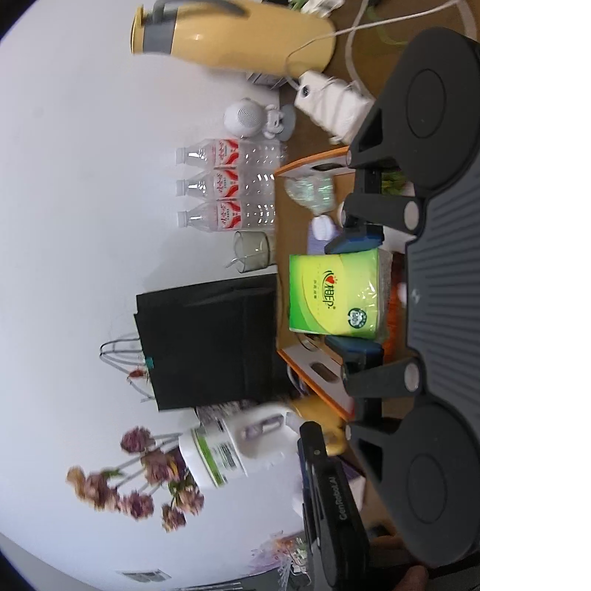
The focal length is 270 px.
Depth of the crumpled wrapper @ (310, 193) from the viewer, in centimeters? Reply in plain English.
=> Somewhere near 37.4 cm.
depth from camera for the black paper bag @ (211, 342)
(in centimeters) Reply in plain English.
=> The black paper bag @ (211, 342) sits about 51.8 cm away.
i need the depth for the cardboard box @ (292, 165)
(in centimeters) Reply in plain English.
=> It's roughly 36.6 cm from the lens.
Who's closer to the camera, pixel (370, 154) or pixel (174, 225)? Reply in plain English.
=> That would be pixel (370, 154).
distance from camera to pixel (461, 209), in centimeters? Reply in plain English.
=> 4.0 cm.
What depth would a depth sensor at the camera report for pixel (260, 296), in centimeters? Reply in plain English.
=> Close to 51.8 cm.
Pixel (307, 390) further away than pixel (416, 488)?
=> yes
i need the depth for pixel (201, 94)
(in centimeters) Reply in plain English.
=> 45.1 cm or so.
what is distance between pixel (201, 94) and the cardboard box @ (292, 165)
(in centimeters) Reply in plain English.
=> They're about 30.3 cm apart.
